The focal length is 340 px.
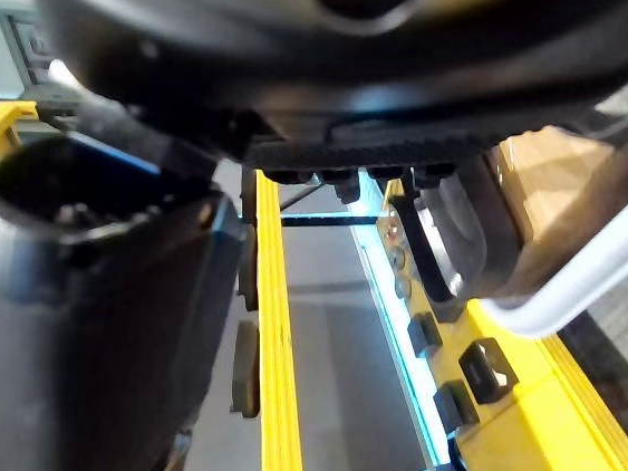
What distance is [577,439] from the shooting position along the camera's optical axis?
0.527 metres

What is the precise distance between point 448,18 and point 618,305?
0.915 meters

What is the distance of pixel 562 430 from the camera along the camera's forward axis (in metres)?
0.554

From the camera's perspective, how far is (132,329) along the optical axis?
5.0 cm

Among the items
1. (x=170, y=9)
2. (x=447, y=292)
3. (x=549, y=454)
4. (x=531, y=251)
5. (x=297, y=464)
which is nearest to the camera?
(x=170, y=9)

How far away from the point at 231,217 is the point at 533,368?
0.757 metres

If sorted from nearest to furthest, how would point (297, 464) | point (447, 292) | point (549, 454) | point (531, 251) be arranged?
point (531, 251) → point (447, 292) → point (297, 464) → point (549, 454)

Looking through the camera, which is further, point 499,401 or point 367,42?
point 499,401

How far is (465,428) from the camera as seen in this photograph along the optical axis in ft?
2.715

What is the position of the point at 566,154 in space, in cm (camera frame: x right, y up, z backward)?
(16.3, 5.2, -21.0)

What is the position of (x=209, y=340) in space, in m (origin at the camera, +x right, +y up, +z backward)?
(-0.021, -0.022, -0.069)

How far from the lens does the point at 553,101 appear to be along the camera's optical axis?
5.1cm

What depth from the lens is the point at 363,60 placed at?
1.83 inches

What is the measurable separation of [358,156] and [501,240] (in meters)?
0.221

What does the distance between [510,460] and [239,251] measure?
0.876 metres

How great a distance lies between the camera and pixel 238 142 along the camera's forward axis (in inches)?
2.49

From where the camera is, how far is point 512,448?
0.671 metres

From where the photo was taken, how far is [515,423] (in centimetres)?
66.2

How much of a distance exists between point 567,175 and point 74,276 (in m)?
0.259

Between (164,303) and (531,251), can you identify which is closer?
(164,303)

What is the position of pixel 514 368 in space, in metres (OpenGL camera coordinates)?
(0.416, -0.278, -0.669)

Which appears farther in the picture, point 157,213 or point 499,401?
point 499,401

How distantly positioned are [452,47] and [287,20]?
22 mm
